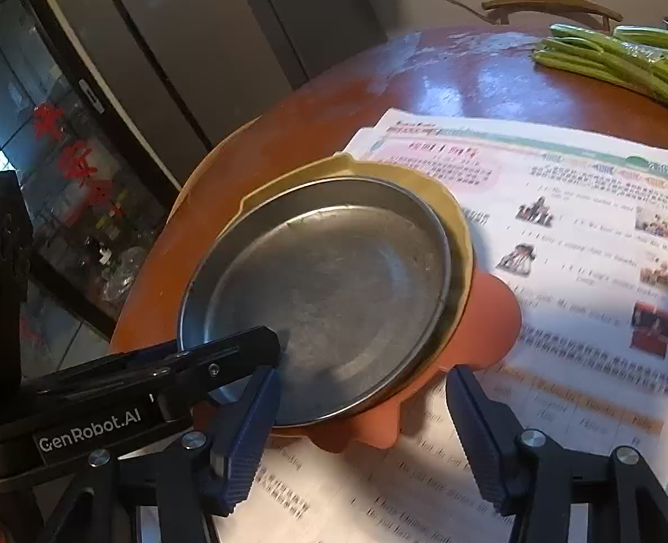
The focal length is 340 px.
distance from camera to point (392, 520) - 113 millimetres.
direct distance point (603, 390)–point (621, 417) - 16 millimetres.
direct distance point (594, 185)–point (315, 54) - 912 millimetres.
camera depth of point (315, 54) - 847 millimetres.
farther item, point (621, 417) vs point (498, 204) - Point (498, 204).
